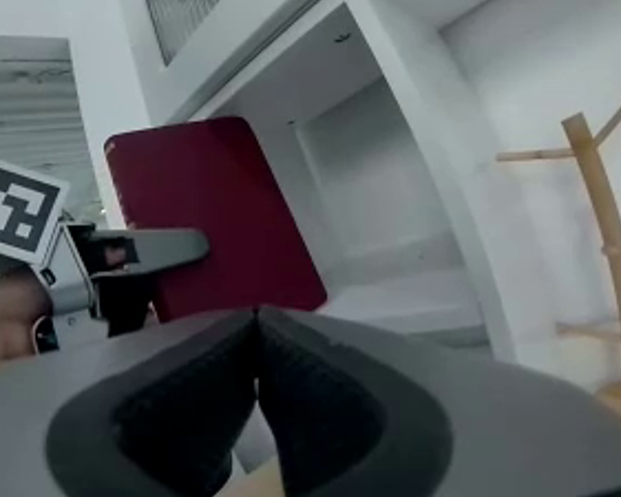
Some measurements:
- Out of the surface at 107,36 and the surface at 226,297, which is closer in?
- The surface at 226,297, it seems.
- Estimate the distance that separates the surface at 509,89 and the surface at 226,297. (in millimeters)
- It comes to 379 mm.
- hey which is further back, the surface at 385,361 or the surface at 82,18
- That's the surface at 82,18.
